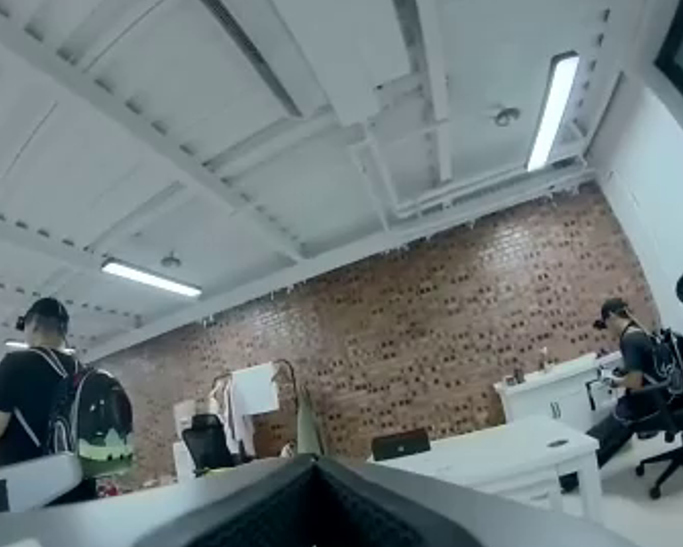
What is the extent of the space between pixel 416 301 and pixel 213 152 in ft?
7.50

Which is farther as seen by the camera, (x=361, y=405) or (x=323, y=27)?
(x=361, y=405)

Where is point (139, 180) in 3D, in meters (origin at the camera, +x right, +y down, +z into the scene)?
(-1.553, -0.758, 2.095)

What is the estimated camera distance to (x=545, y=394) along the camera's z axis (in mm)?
2055

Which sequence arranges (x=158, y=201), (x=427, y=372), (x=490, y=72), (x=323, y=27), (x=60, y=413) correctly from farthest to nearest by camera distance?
(x=427, y=372) → (x=158, y=201) → (x=490, y=72) → (x=323, y=27) → (x=60, y=413)

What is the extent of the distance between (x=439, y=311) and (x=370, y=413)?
123.5 centimetres

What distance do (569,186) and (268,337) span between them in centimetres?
377.4

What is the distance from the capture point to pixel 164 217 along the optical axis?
2588 millimetres

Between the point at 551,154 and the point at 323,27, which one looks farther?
the point at 551,154

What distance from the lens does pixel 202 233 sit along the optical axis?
296.4cm

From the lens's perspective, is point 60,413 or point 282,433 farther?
point 282,433

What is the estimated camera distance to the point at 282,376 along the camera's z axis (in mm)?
2916

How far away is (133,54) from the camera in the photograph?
4.224 feet

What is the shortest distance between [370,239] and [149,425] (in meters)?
4.15

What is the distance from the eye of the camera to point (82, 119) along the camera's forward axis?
1471 mm

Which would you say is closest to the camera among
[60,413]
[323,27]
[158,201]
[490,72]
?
[60,413]

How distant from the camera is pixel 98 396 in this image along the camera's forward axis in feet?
2.87

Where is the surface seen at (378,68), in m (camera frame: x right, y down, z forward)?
(0.205, -1.094, 1.509)

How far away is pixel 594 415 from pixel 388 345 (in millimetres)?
1918

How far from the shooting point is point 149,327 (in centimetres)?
424.7

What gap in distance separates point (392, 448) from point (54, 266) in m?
3.83

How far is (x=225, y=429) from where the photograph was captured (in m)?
2.75

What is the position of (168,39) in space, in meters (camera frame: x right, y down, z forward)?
(-0.882, -1.266, 1.299)
